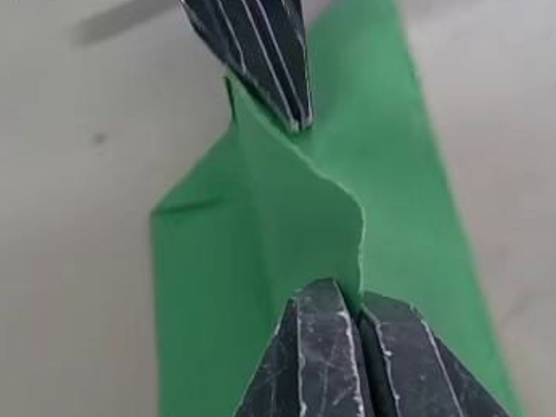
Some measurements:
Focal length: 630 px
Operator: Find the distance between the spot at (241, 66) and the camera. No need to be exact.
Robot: 15 centimetres
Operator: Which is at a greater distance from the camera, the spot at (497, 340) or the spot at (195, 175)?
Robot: The spot at (195, 175)
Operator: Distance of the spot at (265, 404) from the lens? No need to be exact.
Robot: 7 centimetres
